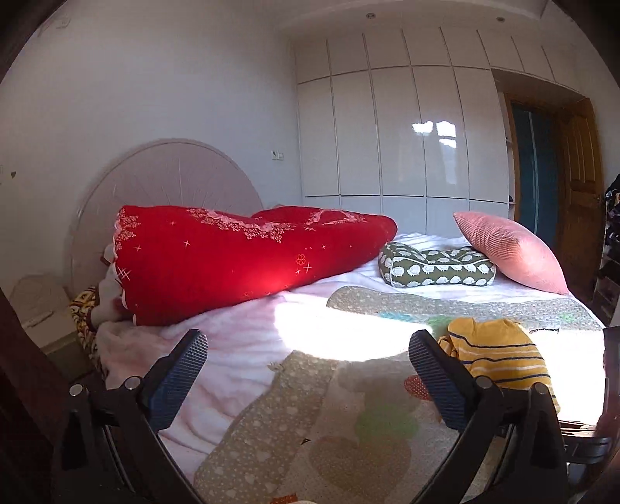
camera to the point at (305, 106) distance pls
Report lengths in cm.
216.1cm
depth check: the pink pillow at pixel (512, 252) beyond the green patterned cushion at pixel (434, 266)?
no
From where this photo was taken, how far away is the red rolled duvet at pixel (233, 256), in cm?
59.6cm
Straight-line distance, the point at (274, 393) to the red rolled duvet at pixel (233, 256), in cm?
36.9cm
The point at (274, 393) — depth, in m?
0.338m
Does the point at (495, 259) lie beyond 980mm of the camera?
no
